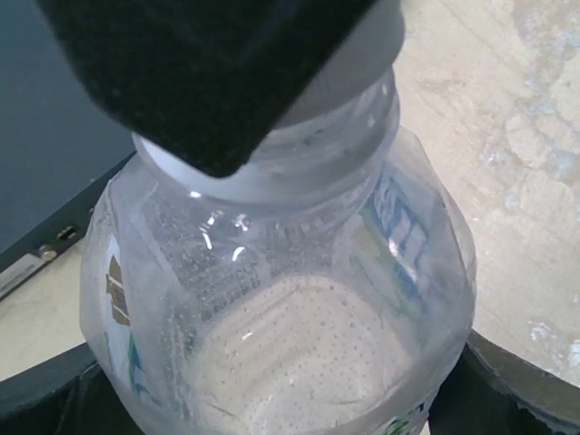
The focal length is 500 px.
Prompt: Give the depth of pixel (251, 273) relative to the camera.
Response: Roughly 8.9 cm.

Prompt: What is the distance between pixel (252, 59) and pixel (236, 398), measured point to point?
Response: Approximately 6.5 cm.

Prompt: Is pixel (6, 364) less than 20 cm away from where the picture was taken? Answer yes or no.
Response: No.

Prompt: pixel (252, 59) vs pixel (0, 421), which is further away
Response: Probably pixel (0, 421).

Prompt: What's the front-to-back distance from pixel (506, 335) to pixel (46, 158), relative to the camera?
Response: 8.3 cm.

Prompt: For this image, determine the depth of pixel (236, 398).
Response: 8.7 cm or so.

